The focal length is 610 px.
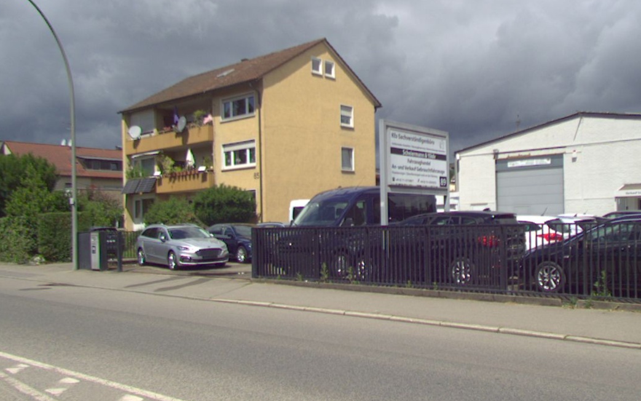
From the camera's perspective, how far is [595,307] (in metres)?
9.65

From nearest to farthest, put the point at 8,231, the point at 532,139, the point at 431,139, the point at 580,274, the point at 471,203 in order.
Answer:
the point at 580,274 < the point at 431,139 < the point at 8,231 < the point at 532,139 < the point at 471,203

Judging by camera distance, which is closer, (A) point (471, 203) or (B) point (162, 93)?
(A) point (471, 203)

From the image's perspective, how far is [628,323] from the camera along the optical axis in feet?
27.5

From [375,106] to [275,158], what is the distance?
9.95m

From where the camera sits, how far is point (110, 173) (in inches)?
2769

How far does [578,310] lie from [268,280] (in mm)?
7817

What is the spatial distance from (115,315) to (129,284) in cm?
665

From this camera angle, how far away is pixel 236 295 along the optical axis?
14.0m

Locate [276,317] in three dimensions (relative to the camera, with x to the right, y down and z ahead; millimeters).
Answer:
(-738, 1930, 10515)

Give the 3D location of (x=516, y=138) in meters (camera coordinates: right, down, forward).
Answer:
(10.74, -3.34, 32.79)

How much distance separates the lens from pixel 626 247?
9.75 metres

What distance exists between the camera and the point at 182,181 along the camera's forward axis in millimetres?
38884

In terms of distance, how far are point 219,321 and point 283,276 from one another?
24.0 feet

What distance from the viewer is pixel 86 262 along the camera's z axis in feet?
72.8

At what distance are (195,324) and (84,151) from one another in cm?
6775

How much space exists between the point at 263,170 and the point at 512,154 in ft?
45.2

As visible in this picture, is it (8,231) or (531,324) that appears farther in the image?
(8,231)

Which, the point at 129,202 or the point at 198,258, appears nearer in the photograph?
the point at 198,258

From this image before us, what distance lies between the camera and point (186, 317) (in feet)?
35.8

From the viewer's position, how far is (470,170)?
34.9 m

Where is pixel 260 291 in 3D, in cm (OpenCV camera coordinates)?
(-136, 203, 1425)

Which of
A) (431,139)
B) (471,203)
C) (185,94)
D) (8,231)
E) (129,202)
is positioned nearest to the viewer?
(431,139)
